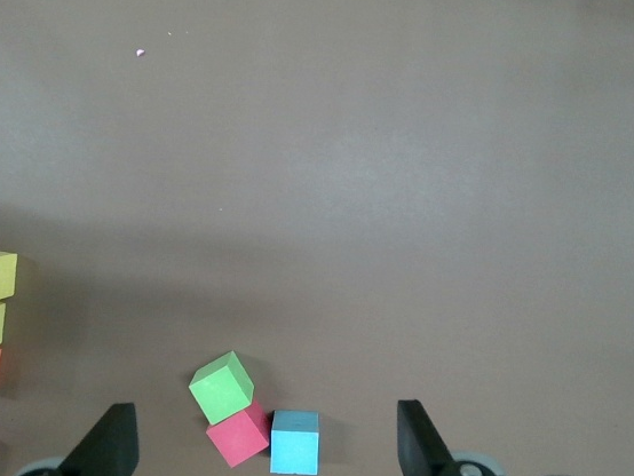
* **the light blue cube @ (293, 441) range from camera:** 57.2 cm
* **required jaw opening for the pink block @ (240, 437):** 7.3 cm
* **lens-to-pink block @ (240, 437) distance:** 56.9 cm
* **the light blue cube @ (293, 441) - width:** 6.1 cm
